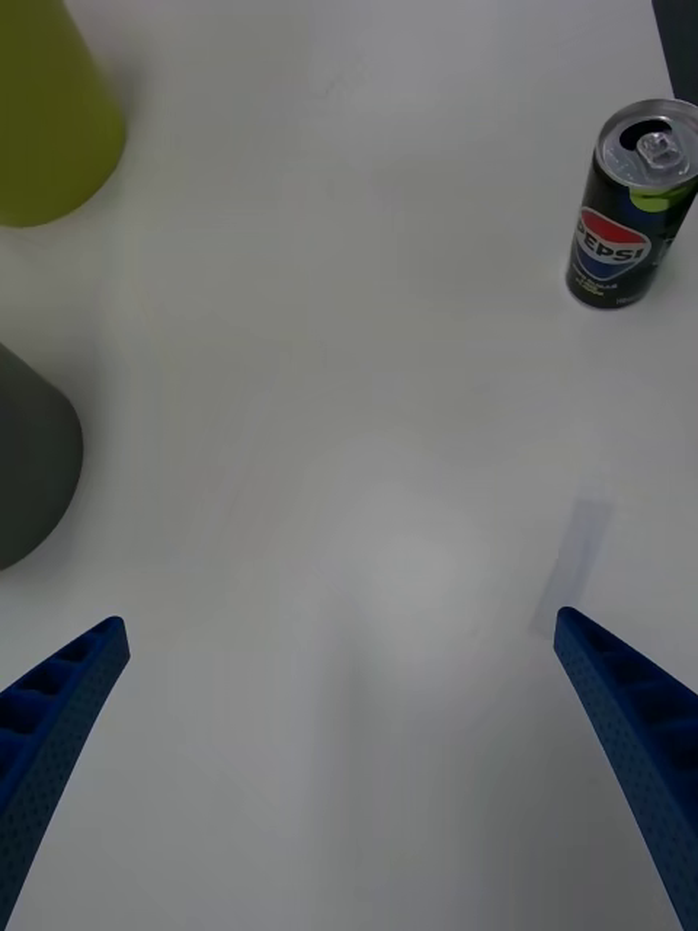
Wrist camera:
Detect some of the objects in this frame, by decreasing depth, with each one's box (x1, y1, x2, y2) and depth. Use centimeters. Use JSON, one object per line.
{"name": "yellow-green cup", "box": [0, 0, 125, 227], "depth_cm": 42.2}
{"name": "dark gray cup", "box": [0, 345, 83, 569], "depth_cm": 35.5}
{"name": "black pepsi can", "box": [566, 100, 698, 310], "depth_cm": 26.1}

